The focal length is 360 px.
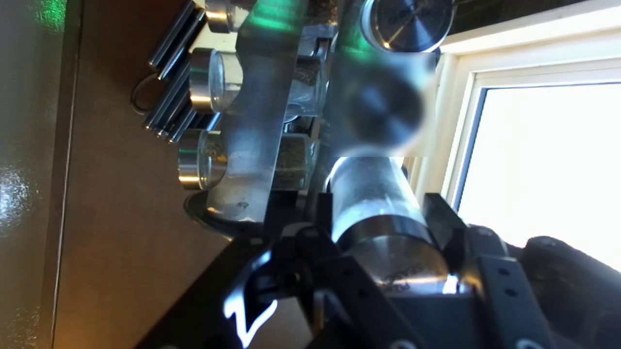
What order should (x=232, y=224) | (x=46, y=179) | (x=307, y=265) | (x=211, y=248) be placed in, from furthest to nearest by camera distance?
(x=211, y=248) > (x=46, y=179) > (x=232, y=224) > (x=307, y=265)

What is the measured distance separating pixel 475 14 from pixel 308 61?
0.455 meters

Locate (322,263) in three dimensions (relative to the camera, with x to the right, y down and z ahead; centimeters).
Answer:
(0.3, 2.4, 9.9)

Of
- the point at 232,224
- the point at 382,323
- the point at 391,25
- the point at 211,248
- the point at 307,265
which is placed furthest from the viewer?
the point at 211,248

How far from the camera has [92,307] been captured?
62.0 centimetres

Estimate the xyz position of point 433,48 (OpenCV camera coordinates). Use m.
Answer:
(0.071, -0.076, 0.210)

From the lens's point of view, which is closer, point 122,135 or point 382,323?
point 382,323

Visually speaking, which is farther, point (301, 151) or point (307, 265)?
point (301, 151)

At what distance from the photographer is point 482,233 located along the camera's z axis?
0.124 meters

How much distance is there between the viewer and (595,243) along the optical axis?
1.506 feet

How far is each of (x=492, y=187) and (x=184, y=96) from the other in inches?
20.16

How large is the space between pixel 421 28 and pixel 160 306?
657 millimetres

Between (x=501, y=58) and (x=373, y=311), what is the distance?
60.7 centimetres

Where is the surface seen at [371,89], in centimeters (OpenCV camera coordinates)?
(3.5, -5.2, 21.3)

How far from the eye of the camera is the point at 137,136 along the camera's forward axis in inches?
23.23

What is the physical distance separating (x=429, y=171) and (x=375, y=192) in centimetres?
56.0

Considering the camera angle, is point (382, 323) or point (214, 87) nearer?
point (382, 323)

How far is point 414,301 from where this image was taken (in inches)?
3.65

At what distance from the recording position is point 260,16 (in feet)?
0.770

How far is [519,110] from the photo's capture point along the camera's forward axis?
56.7cm

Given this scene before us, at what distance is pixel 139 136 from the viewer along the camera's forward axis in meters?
0.592

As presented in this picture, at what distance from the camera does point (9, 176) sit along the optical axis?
553 millimetres

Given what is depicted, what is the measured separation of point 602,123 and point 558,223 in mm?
144
